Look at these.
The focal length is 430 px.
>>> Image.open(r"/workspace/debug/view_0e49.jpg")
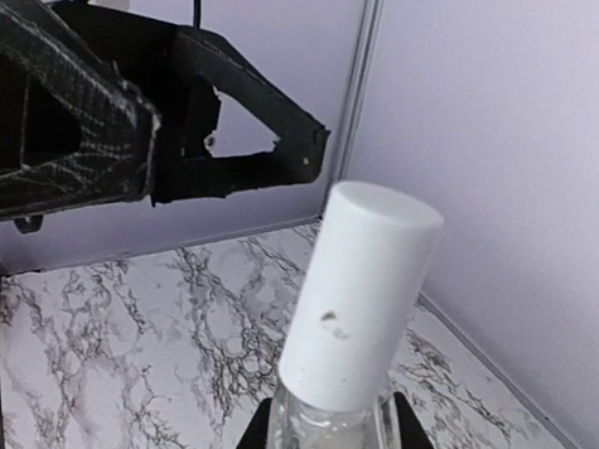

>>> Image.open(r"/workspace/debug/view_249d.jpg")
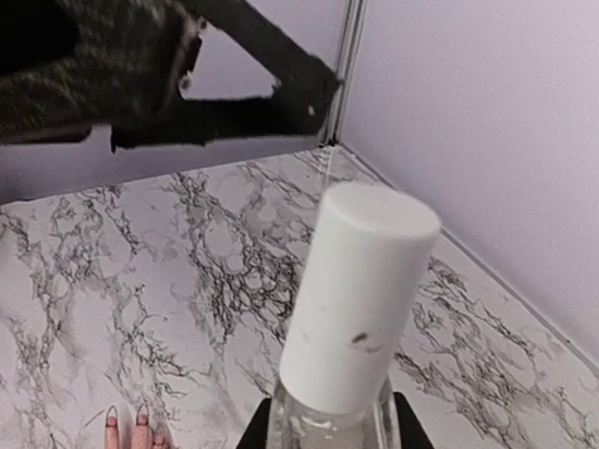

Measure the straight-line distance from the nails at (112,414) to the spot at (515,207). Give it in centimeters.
60.7 centimeters
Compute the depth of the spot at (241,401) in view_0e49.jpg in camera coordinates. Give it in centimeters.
55.1 centimeters
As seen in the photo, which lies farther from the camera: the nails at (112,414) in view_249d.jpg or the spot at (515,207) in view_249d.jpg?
The spot at (515,207) in view_249d.jpg
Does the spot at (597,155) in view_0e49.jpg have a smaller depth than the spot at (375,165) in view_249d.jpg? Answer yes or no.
Yes
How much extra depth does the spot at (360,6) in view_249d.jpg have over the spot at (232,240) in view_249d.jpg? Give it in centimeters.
16.1 centimeters
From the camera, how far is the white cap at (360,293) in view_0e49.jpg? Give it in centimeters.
5.4 centimeters
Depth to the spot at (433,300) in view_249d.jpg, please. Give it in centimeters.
58.6 centimeters
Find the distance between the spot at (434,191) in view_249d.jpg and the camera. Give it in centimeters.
74.9 centimeters
